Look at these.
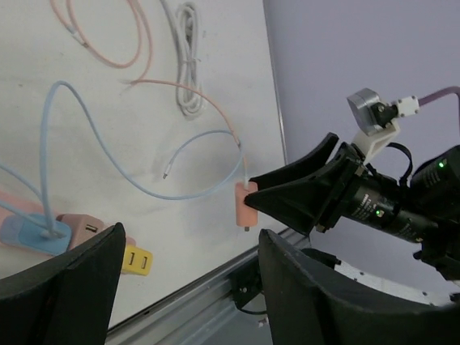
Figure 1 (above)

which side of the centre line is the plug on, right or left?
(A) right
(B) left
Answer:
B
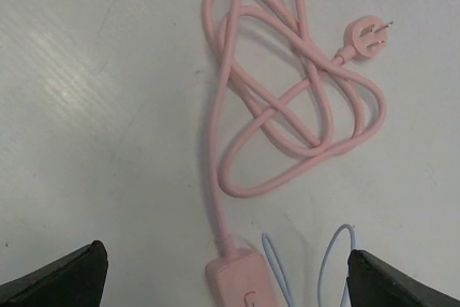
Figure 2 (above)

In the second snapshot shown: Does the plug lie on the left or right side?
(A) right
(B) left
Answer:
A
